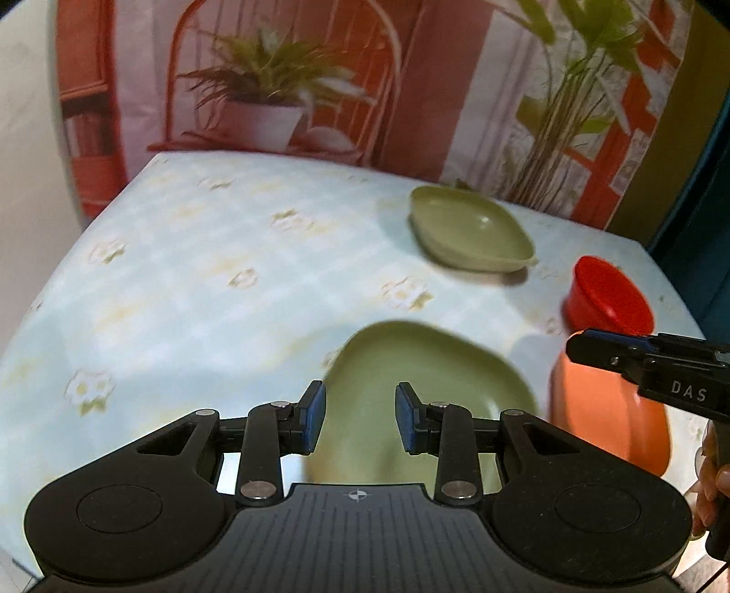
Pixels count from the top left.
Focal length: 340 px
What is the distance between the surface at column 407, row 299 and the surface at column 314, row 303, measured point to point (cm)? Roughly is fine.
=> 9 centimeters
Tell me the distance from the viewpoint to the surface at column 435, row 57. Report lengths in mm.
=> 420 millimeters
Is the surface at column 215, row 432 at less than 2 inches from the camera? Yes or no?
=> no
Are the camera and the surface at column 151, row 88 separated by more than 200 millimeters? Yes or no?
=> yes
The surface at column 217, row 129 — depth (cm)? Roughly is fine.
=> 53 centimeters
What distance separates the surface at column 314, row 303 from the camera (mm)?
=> 288 millimeters
